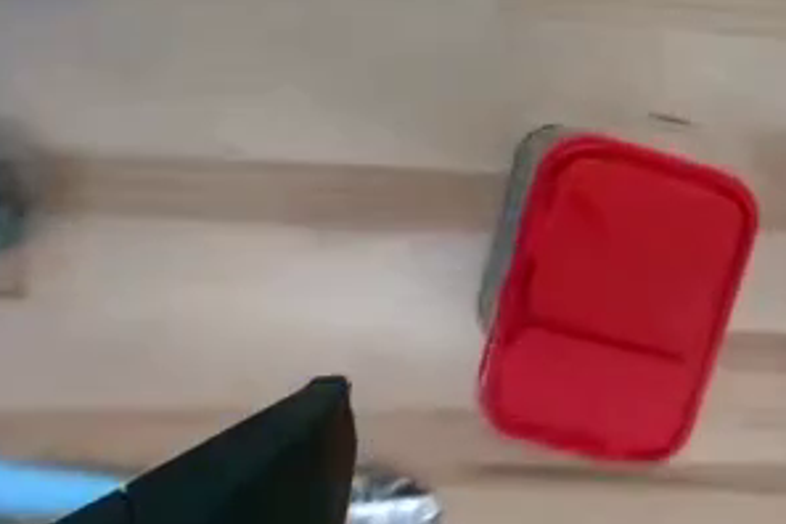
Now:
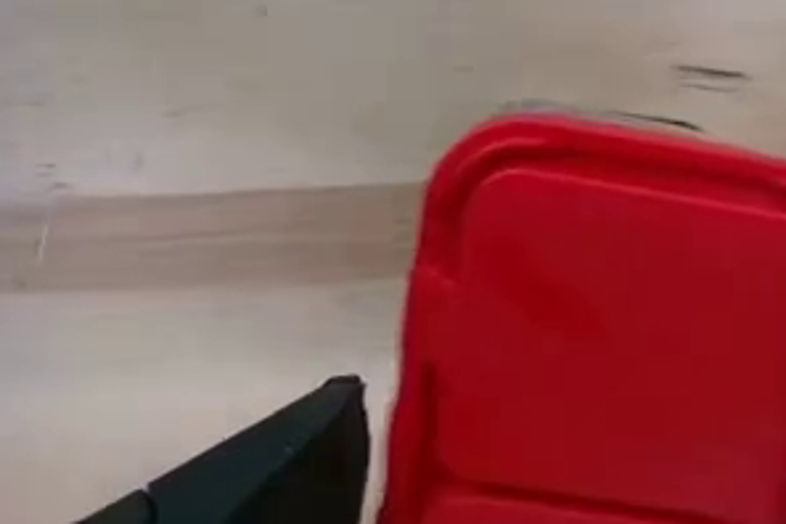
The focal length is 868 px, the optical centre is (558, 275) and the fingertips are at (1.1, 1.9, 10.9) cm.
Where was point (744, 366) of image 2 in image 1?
[693, 271]
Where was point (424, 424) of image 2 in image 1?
[522, 291]
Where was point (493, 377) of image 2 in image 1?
[565, 264]
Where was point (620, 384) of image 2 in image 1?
[628, 274]
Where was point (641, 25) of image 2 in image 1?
[633, 85]
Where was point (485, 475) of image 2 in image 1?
[554, 316]
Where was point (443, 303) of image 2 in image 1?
[543, 222]
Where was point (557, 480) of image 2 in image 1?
[589, 324]
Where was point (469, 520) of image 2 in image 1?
[540, 343]
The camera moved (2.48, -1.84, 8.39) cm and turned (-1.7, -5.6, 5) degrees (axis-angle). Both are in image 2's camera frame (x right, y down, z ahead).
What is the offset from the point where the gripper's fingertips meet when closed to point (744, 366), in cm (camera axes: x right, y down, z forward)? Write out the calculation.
In image 1: (693, 271)
Lens distortion: small
Corrected for the turn = (693, 271) rotated by (1.7, 5.6, -5) degrees = (780, 229)
Shift in y = 229 - 366 = -137 px
Pixels from centre = 229 - 275 = -46 px
Depth = (focal length * move down - pixels from centre * move ahead) / shift = (868 * (-1.84) - (-46) * 8.39) / (-137) = (-1597.12 - (-385.94)) / (-137) = -1211.18 / (-137) = 8.8 cm
Right of the camera = (x - centre x) * depth / focal length = (744 - 558) * 8.8 / 868 = 1.9 cm
Down from the camera = (y - centre y) * depth / focal length = (366 - 275) * 8.8 / 868 = 0.9 cm
From the fingertips = (right, down, depth) - fingertips = (1.9, 0.9, 8.8) - (1.1, 1.9, 10.9) = (0.8, -1.0, -2.1) cm
If I closed now, would that point be between the fingertips? maybe
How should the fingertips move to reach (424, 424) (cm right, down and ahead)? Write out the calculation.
In image 1: (522, 291)
Lens distortion: small
Corrected for the turn = (522, 291) rotated by (1.7, 5.6, -5) degrees = (607, 265)
Shift in x = 607 - 424 = 183 px
Pixels from centre = 607 - 558 = 49 px
Depth = (focal length * move right - pixels from centre * move ahead) / shift = (868 * 2.48 - 49 * 8.39) / 183 = (2152.64 - 411.11) / 183 = 1741.53 / 183 = 9.5 cm
Right of the camera = (x - centre x) * depth / focal length = (424 - 558) * 9.5 / 868 = -1.5 cm
Down from the camera = (y - centre y) * depth / focal length = (424 - 275) * 9.5 / 868 = 1.6 cm
From the fingertips = (right, down, depth) - fingertips = (-1.5, 1.6, 9.5) - (1.1, 1.9, 10.9) = (-2.6, -0.3, -1.4) cm
If I closed now, would that point be between the fingertips? maybe
